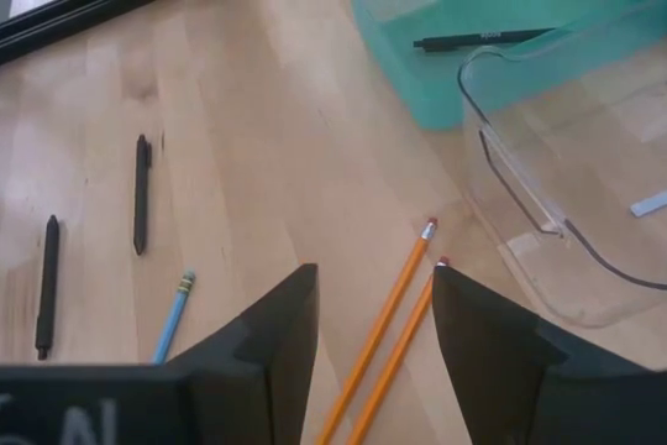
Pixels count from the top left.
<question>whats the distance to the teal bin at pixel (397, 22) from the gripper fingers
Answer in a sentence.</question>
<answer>The straight-line distance between the gripper tips and the teal bin is 40.4 centimetres.</answer>
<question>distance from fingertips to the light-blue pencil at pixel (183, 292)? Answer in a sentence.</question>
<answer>The straight-line distance between the gripper tips and the light-blue pencil at pixel (183, 292) is 25.5 centimetres.</answer>
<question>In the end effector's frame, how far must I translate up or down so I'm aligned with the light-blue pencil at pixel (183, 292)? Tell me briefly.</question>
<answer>You'd move 10.9 centimetres down.</answer>
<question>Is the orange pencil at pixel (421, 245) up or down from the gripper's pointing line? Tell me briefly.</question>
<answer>Move the gripper down.</answer>
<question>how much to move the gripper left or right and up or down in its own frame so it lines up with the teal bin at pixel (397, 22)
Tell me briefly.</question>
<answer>Move the gripper 4.9 centimetres right and 10.7 centimetres up.</answer>
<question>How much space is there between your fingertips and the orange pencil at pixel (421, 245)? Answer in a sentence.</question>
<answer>The distance from the fingertips to the orange pencil at pixel (421, 245) is 19.6 centimetres.</answer>
